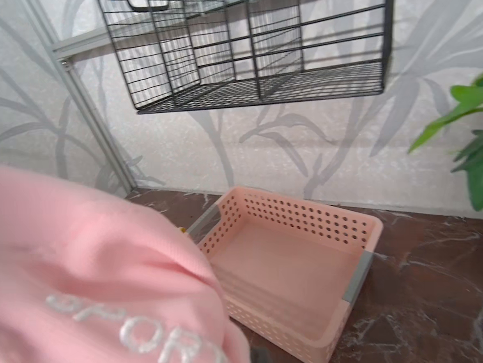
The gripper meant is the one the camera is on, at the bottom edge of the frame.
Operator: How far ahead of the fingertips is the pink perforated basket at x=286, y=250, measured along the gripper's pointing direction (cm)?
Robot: 36.2 cm.
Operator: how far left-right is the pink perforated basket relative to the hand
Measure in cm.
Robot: Right: 7.7 cm.
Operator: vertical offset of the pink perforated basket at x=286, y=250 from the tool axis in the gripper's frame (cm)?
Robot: Down: 22.2 cm.
